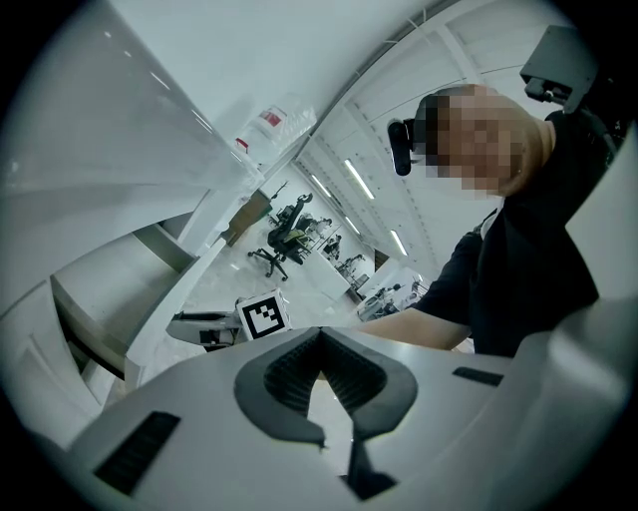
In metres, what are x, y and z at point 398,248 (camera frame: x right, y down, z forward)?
(2.982, -0.294, 5.374)

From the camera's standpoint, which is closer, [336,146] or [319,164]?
[336,146]

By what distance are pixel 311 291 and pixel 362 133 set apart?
3203 mm

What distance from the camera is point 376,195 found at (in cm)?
413.9

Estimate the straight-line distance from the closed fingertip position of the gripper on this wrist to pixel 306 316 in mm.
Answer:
2004

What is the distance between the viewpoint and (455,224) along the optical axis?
95.37 inches

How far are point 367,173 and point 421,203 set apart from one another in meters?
1.559

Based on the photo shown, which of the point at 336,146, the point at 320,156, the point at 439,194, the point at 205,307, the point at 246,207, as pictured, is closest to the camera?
the point at 205,307

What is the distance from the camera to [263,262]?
2.287 meters

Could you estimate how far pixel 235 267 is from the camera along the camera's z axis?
1531 millimetres

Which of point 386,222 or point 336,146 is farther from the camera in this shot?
point 386,222

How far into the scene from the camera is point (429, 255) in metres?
4.005

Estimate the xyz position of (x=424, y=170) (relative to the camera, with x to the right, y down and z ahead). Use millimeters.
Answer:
(1807, -1487, 2109)

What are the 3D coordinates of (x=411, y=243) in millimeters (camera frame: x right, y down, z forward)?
(3162, -441, 4765)

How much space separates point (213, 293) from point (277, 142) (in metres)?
1.120

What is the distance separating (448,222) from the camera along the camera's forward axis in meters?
2.562

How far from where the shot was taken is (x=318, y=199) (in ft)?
16.540

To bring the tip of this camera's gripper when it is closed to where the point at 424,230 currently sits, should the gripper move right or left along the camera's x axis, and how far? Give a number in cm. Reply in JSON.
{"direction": "right", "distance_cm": 273.6}

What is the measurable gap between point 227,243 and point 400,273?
5.354 m

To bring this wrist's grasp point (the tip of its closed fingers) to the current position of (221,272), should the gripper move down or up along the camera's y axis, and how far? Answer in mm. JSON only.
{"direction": "down", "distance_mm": 107}

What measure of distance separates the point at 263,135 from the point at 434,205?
10.756ft

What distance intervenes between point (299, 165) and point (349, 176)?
1973 mm

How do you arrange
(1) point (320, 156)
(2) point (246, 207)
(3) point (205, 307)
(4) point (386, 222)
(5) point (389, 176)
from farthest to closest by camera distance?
1. (4) point (386, 222)
2. (1) point (320, 156)
3. (5) point (389, 176)
4. (2) point (246, 207)
5. (3) point (205, 307)

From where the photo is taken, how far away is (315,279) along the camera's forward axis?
380.9cm

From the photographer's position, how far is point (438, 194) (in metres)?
2.267

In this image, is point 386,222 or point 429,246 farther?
point 386,222

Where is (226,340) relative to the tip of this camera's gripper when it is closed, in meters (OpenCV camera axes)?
(-0.156, 0.082, 0.090)
